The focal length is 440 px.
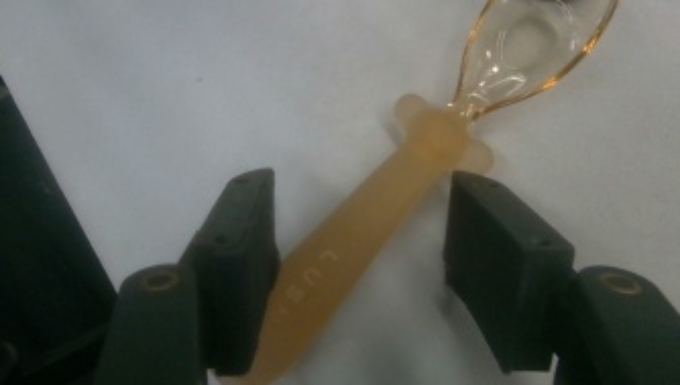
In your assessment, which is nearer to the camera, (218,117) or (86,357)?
(86,357)

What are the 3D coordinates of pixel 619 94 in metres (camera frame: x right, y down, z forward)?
(0.071, -0.025, 0.114)

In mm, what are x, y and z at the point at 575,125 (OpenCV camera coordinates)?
(59, -17, 113)

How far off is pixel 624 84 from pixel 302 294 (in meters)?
0.096

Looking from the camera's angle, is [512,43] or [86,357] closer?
[86,357]

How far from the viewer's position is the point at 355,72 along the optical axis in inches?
4.72

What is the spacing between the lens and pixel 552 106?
11.4 cm

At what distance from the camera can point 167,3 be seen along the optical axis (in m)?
0.128

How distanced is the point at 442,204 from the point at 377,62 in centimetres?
4.2

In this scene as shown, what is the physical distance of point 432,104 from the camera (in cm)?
11.7

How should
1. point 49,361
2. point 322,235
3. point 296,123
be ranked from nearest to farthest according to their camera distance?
point 49,361
point 322,235
point 296,123

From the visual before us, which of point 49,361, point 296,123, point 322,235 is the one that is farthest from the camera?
point 296,123

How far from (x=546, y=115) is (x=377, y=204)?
51mm

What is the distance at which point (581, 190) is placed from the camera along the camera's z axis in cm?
11.1

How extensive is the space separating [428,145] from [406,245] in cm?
2.5

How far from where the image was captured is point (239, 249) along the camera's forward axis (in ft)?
0.219

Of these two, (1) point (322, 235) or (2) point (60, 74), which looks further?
(2) point (60, 74)

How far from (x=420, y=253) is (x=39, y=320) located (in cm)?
12.9

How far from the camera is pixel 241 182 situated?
0.089 meters

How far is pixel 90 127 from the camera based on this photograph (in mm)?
124

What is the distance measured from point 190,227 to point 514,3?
106 millimetres

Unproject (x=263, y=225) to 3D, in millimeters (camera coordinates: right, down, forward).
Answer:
(-14, 6, 83)

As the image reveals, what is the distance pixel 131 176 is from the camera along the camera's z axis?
12.0cm
